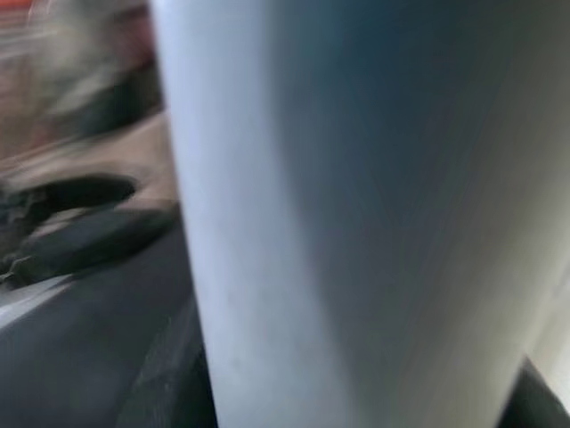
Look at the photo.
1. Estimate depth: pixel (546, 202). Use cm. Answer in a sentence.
The camera is separated from pixel (546, 202) by 7.9 centimeters.
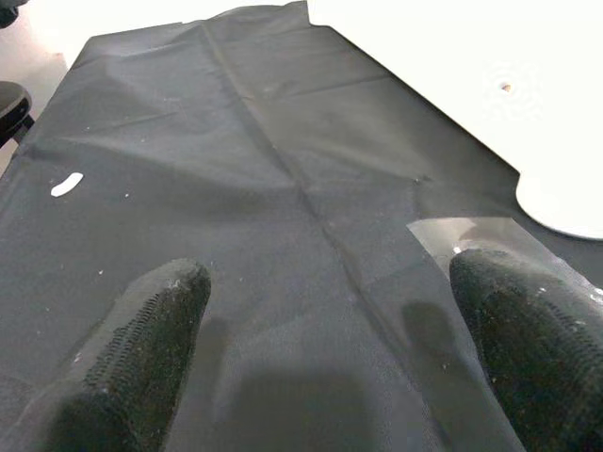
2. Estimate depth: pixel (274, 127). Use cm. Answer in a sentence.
The camera is separated from pixel (274, 127) by 27.7 centimeters.
